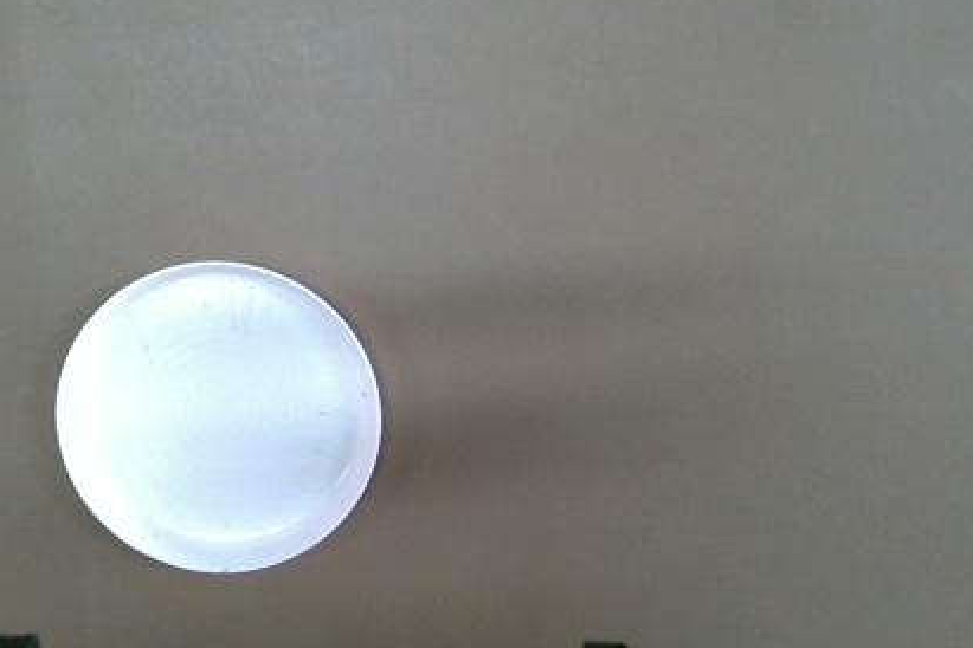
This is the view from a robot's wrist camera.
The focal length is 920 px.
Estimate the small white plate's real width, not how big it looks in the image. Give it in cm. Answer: 18.4 cm
